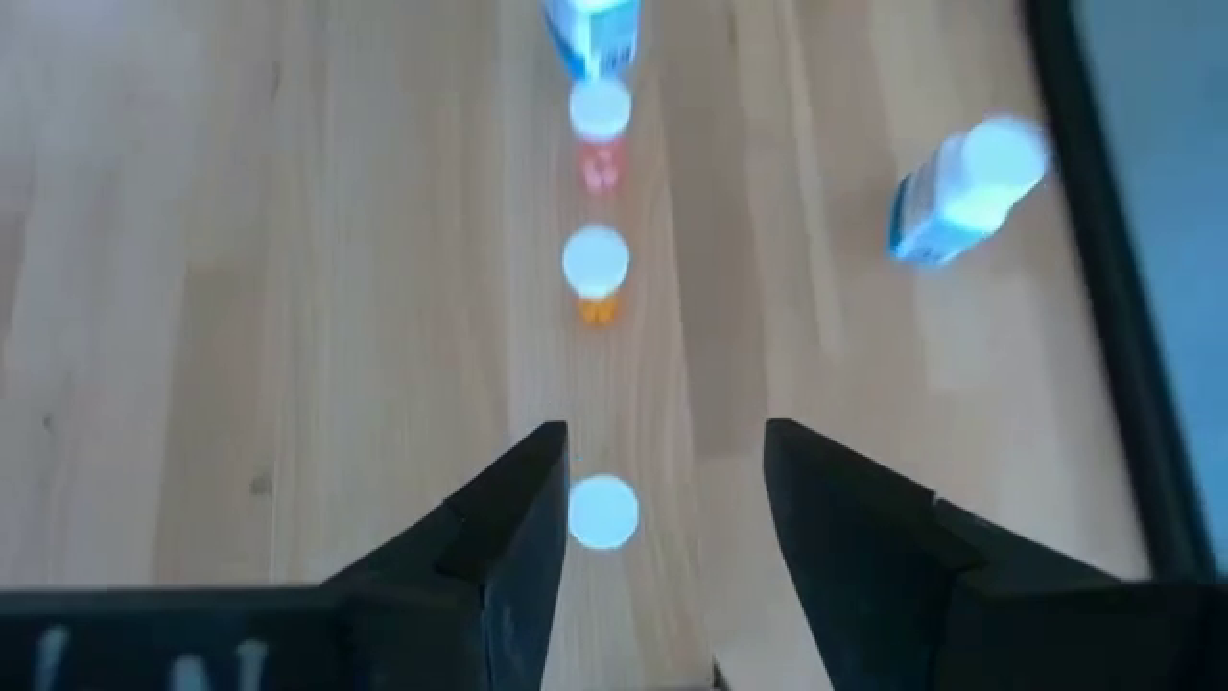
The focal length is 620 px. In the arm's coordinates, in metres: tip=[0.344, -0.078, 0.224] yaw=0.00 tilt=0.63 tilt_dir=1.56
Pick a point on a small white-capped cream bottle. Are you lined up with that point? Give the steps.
Small white-capped cream bottle: pixel (603, 509)
Spot straight below the gripper: (634, 484)
Error right in the picture ≈ -0.012 m
Error up in the picture ≈ -0.009 m
Picture right, in the arm's axes = (cos(yaw), sin(yaw)) = (cos(0.00), sin(0.00)) = (1.000, 0.000)
Picture up, in the arm's axes = (-sin(yaw), cos(yaw)) = (0.000, 1.000)
Move = error right · picture right + error up · picture up = -0.012 · (1.000, 0.000) + (-0.009) · (0.000, 1.000) = (-0.012, -0.009) m
Goal = tip + move = (0.344, -0.078) + (-0.012, -0.009) = (0.332, -0.087) m
Distance to move = √((-0.012)² + (-0.009)²) = 0.015 m
Lined up (within 0.02 m)? 0.015 < 0.02, so yes
